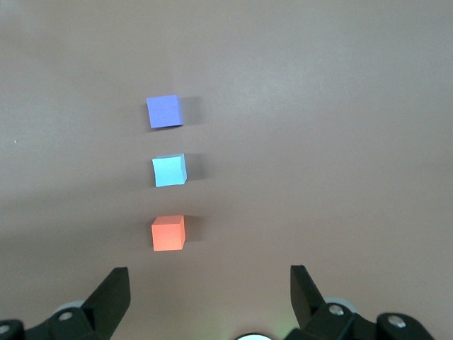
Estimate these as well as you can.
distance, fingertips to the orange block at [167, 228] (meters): 0.450
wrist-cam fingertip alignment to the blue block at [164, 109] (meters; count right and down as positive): (-0.112, -0.137)
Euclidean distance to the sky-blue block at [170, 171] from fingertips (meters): 0.420
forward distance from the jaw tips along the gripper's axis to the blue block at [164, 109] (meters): 0.401
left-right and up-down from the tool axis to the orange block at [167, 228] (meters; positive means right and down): (-0.117, 0.113)
